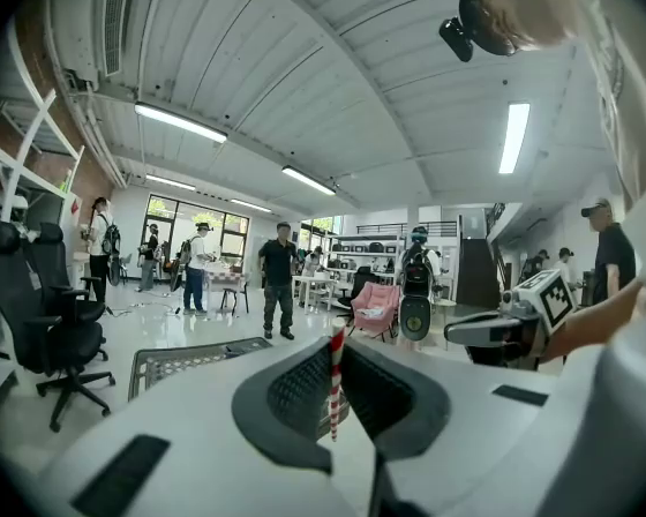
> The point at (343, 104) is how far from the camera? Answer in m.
1.587
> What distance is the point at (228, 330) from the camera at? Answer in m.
2.406
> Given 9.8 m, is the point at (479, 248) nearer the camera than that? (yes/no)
Yes
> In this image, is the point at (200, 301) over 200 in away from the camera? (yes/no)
No
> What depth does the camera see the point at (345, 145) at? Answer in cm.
235.7
